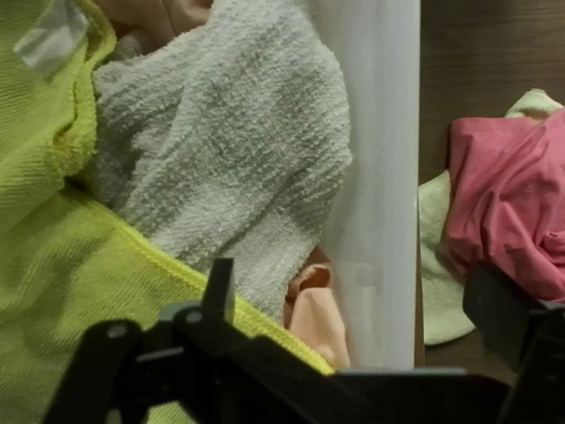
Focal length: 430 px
Give me the range from the camera to pixel x=495, y=154.
Answer: 51.1 centimeters.
The yellow cloth at x=9, y=253 or the peach cloth at x=318, y=321, farther from camera?
Answer: The peach cloth.
Looking at this photo, is pixel x=463, y=381 farther from the camera than the towel at x=228, y=135? Return a boolean.
Answer: False
Check if pixel x=284, y=171 is closer to camera than pixel x=408, y=110. Return a boolean.
Answer: False
In terms of distance to the camera, which is greater: pixel x=9, y=120 or pixel x=284, y=400?
Answer: Pixel x=9, y=120.
How far off is pixel x=236, y=315 from whoever took this picture?
Answer: 19.9 centimeters.
